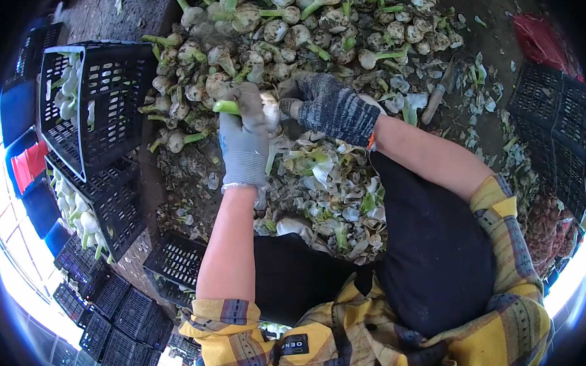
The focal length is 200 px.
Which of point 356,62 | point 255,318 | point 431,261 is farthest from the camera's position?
point 356,62

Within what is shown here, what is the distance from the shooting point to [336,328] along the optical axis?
7.86 inches

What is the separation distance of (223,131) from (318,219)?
0.405m

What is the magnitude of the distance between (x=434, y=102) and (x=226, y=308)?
24.07 inches

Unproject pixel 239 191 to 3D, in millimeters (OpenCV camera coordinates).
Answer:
(-62, 10, 227)

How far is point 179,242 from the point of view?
723mm

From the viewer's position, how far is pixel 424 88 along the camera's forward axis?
405 millimetres

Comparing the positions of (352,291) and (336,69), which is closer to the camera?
(352,291)

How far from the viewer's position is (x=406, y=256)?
16.8cm

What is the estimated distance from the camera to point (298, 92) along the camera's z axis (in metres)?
0.234

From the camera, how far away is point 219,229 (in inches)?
8.83

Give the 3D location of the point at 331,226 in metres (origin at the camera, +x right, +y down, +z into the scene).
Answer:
(0.111, 0.123, 0.556)

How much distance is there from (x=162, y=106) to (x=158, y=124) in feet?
0.381

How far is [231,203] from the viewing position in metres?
0.225

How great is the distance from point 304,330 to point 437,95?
0.584m

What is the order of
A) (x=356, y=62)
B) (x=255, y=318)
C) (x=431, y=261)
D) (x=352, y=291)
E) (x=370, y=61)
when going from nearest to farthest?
(x=431, y=261)
(x=255, y=318)
(x=352, y=291)
(x=370, y=61)
(x=356, y=62)

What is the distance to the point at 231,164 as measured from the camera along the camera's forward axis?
0.228m

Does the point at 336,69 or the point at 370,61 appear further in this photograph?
the point at 336,69

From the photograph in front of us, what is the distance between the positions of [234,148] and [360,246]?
1.418 feet

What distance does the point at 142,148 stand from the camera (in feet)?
1.605

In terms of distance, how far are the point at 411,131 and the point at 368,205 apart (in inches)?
11.85

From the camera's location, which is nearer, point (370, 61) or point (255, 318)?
point (255, 318)

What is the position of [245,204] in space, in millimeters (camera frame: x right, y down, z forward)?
(-56, 25, 234)
